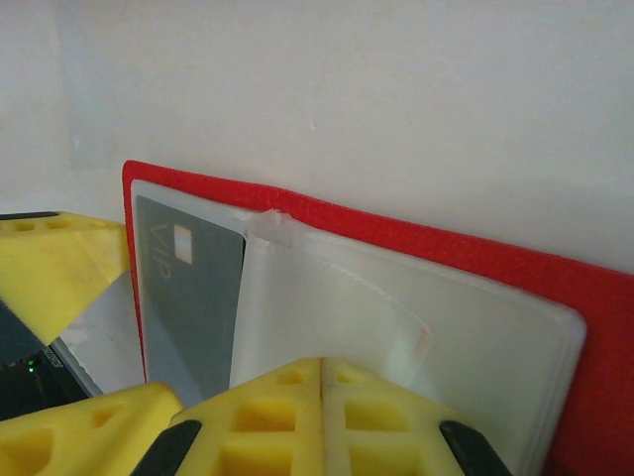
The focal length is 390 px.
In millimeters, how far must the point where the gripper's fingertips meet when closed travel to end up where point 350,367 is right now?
13

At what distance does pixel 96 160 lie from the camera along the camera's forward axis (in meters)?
0.191

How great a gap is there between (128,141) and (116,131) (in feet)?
0.039

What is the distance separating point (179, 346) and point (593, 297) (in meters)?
0.120

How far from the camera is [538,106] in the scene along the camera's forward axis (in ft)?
0.209

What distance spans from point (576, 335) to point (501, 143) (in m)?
0.034

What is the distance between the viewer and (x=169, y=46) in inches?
5.16

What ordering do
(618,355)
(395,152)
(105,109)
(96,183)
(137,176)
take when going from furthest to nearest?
(96,183) > (105,109) > (137,176) > (395,152) > (618,355)

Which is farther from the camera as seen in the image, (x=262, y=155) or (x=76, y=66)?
(x=76, y=66)

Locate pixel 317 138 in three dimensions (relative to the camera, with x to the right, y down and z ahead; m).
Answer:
(0.001, -0.025, 0.096)

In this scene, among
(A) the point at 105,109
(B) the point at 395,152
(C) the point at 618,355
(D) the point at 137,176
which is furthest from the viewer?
(A) the point at 105,109

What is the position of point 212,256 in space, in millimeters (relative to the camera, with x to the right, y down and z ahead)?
(-29, 5, 109)

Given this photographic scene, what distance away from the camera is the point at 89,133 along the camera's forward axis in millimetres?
191

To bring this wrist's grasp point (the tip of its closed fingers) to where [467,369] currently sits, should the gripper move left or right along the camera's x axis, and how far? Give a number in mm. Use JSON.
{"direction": "right", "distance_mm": 27}

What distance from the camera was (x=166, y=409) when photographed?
86 mm

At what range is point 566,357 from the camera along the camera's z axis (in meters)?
0.063

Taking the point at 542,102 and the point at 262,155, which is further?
the point at 262,155

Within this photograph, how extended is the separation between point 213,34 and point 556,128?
0.318 ft

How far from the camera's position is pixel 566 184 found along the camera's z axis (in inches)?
2.49

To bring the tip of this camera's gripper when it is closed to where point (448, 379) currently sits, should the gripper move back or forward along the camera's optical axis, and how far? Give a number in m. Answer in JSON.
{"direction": "back", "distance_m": 0.018}

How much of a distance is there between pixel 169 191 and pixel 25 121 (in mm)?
216

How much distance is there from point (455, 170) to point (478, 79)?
0.054 ft

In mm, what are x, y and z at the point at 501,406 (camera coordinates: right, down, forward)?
(34, 31, 70)

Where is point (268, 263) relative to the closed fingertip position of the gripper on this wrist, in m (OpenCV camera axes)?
(-0.013, -0.027, 0.003)

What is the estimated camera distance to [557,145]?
63 mm

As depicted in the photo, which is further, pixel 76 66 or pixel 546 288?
pixel 76 66

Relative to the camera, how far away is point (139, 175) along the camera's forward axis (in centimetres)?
15.1
